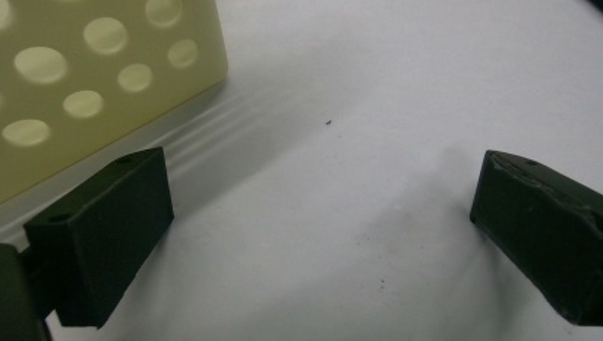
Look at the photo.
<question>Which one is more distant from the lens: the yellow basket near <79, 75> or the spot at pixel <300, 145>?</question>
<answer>spot at pixel <300, 145></answer>
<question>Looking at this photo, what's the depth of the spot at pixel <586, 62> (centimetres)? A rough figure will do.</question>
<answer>13</answer>
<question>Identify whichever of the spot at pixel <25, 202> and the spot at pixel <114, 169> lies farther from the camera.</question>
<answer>spot at pixel <25, 202></answer>
